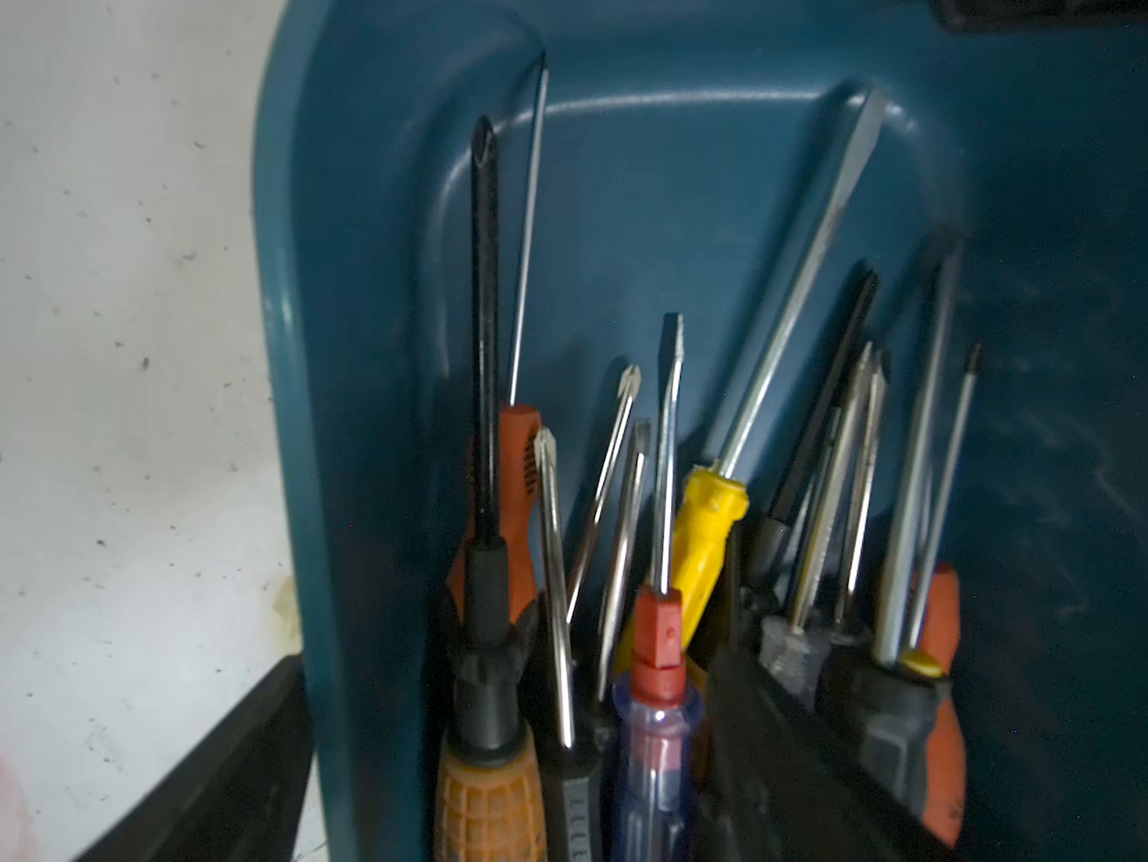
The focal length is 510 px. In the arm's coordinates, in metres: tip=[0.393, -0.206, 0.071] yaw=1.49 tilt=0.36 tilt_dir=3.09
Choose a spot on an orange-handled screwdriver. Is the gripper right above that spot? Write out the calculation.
Orange-handled screwdriver: pixel (487, 803)
Spot straight below the gripper: (519, 558)
Offset right in the image ≈ -0.006 m
Offset up in the image ≈ -0.016 m
Image right, in the arm's axes = (cos(yaw), sin(yaw)) = (cos(1.49), sin(1.49)) = (0.081, 0.997)
Image up, in the arm's axes = (-sin(yaw), cos(yaw)) = (-0.997, 0.081)
Move = offset right × image right + offset up × image up = -0.006 × (0.081, 0.997) + (-0.016) × (-0.997, 0.081) = (0.015, -0.007) m
New position = tip + move = (0.393, -0.206) + (0.015, -0.007) = (0.408, -0.213) m
Distance to move = √(0.015² + (-0.007)²) = 0.017 m
Lined up (within 0.02 m)? 0.017 < 0.02, so yes
